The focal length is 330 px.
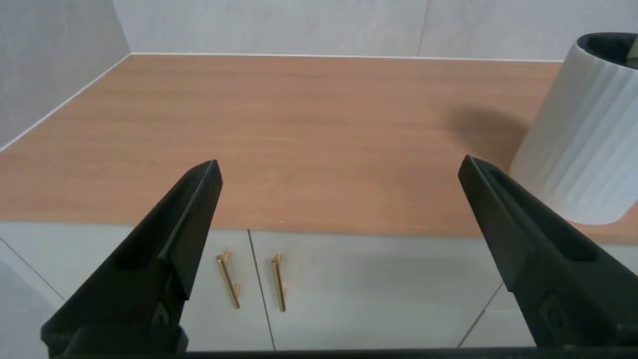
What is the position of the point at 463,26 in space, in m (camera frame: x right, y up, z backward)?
(0.361, 0.394, -0.803)

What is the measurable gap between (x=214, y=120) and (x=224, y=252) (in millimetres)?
265

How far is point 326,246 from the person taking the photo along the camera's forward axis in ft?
1.45

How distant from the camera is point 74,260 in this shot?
19.17 inches

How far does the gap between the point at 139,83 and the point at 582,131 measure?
2.658 ft

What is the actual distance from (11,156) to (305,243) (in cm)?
50.9

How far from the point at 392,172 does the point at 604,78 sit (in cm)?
26.3

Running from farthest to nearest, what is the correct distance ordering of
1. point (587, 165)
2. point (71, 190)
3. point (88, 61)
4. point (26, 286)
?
point (88, 61)
point (26, 286)
point (71, 190)
point (587, 165)

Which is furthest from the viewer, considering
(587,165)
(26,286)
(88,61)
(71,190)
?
(88,61)

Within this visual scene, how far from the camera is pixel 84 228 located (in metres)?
0.42

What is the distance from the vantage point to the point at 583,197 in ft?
1.34

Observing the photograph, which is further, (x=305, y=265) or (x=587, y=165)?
(x=305, y=265)

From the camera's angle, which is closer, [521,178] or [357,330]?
[521,178]

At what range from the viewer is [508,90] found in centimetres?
72.4

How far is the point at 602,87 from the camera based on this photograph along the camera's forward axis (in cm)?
33.3

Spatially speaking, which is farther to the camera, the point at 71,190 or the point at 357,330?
the point at 357,330

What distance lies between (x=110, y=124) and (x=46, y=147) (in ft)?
0.34

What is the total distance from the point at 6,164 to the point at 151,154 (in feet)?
0.73

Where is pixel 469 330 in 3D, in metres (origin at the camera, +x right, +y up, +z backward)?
(0.315, -0.311, -0.672)

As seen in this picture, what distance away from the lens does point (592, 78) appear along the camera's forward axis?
0.34 metres

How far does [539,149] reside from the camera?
0.41 m

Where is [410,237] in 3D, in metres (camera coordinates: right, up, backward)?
(0.117, -0.071, -0.417)

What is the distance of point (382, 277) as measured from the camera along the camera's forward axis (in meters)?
0.51
